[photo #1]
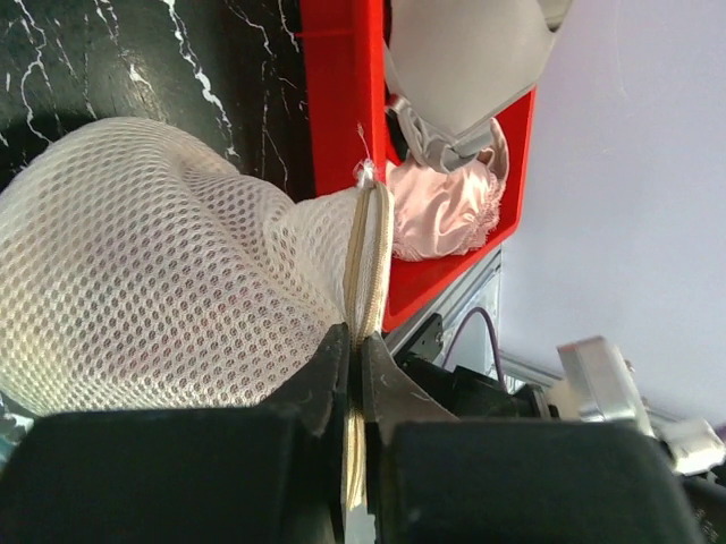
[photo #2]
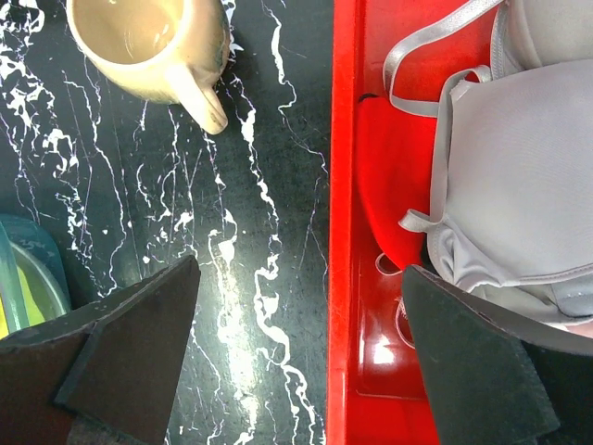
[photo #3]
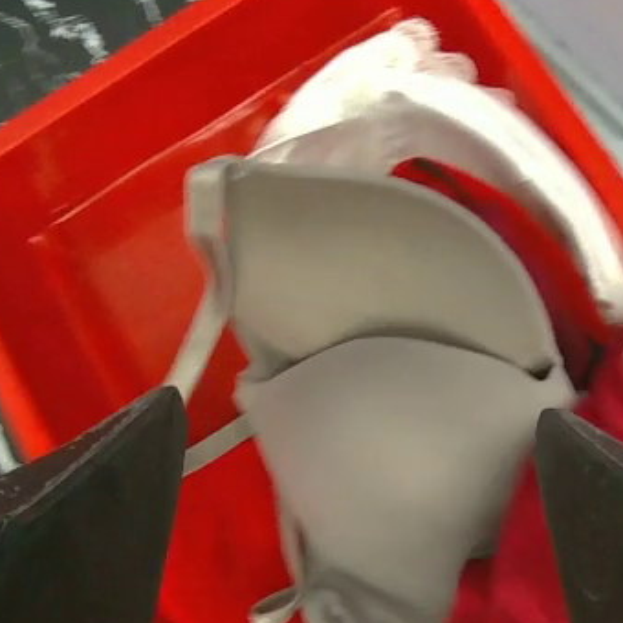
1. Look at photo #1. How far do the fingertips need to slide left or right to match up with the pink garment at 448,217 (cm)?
8.3 cm right, approximately.
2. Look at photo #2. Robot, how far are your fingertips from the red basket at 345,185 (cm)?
9.6 cm, roughly.
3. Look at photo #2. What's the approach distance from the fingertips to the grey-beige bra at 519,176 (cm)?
Around 7.8 cm forward.
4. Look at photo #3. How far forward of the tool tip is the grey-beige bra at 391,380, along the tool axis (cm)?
8.4 cm along the approach axis.
